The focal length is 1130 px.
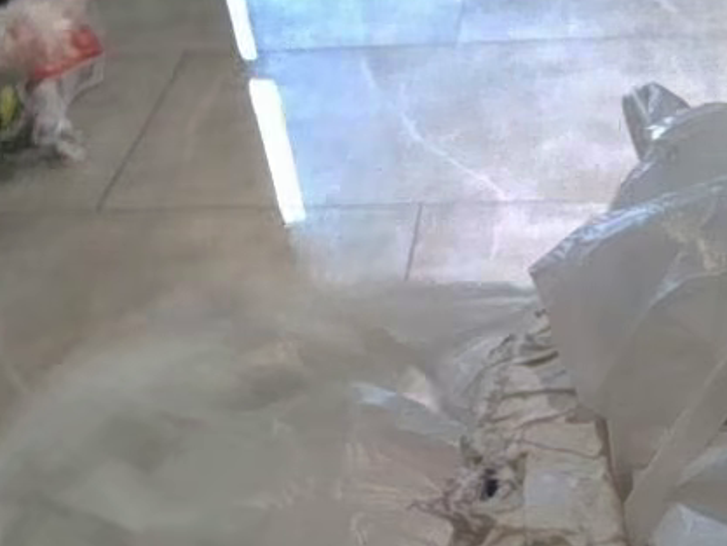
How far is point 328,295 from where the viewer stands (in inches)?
48.92

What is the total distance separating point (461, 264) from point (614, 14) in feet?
2.08

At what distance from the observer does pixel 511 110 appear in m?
1.52

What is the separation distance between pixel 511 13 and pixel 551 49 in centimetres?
13.8

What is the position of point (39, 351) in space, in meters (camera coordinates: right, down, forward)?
(-0.343, 0.087, 1.254)

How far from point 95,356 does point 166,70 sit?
0.65 metres

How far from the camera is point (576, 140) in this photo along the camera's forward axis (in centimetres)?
143.4

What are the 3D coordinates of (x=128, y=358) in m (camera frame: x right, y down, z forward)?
(-0.242, 0.091, 1.206)

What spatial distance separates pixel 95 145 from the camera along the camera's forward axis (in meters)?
1.59

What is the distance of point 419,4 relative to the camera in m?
1.81

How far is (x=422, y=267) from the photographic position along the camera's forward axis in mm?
1271

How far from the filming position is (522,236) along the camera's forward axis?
129.1 centimetres

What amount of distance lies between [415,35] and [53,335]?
741 millimetres

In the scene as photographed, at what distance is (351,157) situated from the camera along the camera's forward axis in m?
1.48

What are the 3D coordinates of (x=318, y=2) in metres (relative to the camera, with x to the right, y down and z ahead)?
(-0.067, -0.420, 1.866)

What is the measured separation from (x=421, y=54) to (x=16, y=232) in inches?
24.17

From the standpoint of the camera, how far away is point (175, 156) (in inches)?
60.76
